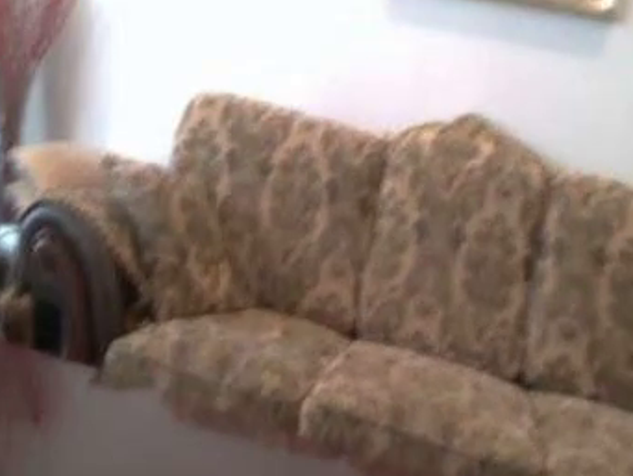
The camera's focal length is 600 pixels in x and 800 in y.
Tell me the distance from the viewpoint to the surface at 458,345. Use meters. 1.884 meters
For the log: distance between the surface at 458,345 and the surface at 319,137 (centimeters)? 69.6 centimeters
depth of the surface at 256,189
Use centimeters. 208.7 centimeters
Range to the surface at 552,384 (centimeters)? 179.8 centimeters
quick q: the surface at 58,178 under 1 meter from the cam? no
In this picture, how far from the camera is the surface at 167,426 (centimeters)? 99.0 centimeters
